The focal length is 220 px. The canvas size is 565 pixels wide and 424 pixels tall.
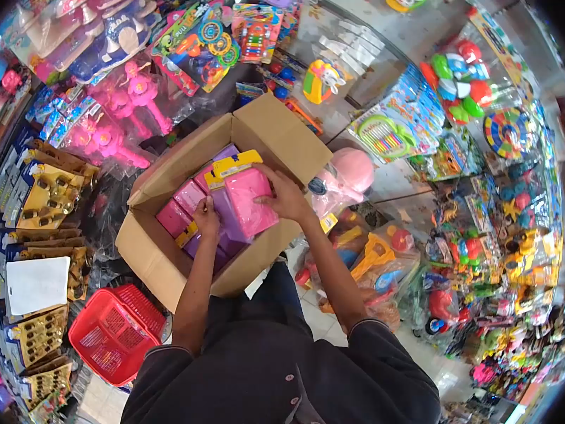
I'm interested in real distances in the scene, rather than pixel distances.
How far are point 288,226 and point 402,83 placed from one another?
0.60 m

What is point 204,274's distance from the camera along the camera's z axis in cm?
47.6

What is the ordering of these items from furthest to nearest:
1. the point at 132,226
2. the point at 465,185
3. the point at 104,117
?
the point at 465,185, the point at 132,226, the point at 104,117

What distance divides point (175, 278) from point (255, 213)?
29.6cm

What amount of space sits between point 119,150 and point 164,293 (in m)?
0.44

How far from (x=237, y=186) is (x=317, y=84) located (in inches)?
17.21

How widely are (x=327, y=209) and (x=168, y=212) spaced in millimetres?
661

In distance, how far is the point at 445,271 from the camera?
114.3 cm

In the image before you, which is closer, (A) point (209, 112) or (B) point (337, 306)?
(B) point (337, 306)

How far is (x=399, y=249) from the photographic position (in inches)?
41.60

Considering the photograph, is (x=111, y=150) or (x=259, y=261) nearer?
(x=111, y=150)

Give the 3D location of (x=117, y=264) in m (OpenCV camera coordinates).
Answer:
(-0.865, 0.272, 0.878)

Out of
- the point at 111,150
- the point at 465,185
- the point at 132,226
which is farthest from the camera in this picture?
the point at 465,185

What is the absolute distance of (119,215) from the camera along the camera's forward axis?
83.0 cm

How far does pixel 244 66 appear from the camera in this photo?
85.5 centimetres

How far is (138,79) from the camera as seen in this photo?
0.37 metres

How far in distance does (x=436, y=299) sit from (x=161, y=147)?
239.2 centimetres

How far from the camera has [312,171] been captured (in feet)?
2.25

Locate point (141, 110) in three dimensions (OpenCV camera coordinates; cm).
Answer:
(-46.9, -34.9, 56.0)

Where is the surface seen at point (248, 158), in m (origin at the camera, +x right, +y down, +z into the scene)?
(-0.084, -0.135, 0.526)

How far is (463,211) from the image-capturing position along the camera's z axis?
2.430 feet

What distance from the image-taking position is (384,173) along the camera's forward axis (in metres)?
1.27

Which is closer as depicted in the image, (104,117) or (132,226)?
(104,117)
